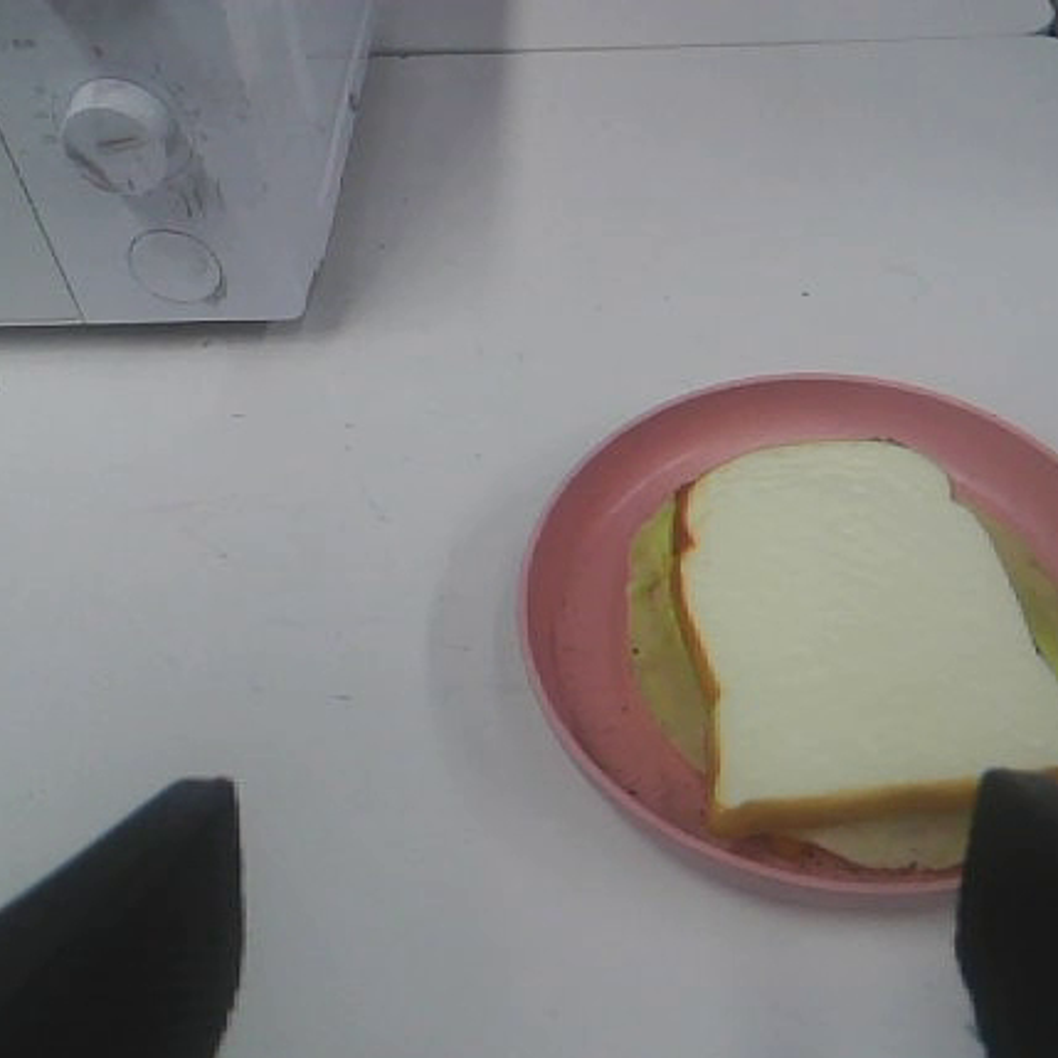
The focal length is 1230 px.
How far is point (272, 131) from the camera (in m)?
0.475
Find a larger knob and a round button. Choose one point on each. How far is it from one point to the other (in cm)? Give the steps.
Larger knob: at (127, 146), depth ≈ 43.9 cm
Round button: at (176, 265), depth ≈ 49.9 cm
Offset in the image plane ≈ 2.8 cm
Depth offset = 49.9 - 43.9 = 6.0 cm
Straight-line distance = √(offset in the image plane² + depth offset²) = √(2.8² + 6.0²) = 6.6 cm
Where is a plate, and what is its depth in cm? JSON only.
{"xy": [1000, 467], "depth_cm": 45.2}
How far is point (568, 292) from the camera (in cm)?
55.9
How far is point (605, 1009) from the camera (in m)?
0.348
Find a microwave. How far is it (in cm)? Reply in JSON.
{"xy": [35, 161], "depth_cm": 46.2}
